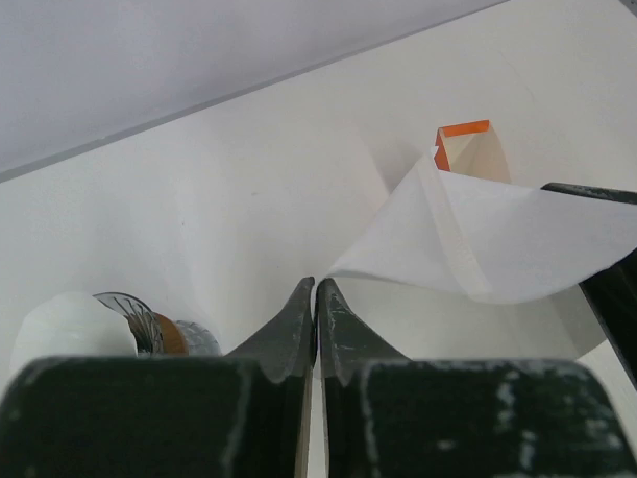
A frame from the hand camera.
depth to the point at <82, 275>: 54.5 cm
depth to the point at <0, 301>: 54.1 cm
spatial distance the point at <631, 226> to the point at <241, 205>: 48.8 cm
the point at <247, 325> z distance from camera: 49.8 cm
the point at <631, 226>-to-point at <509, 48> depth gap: 50.9 cm
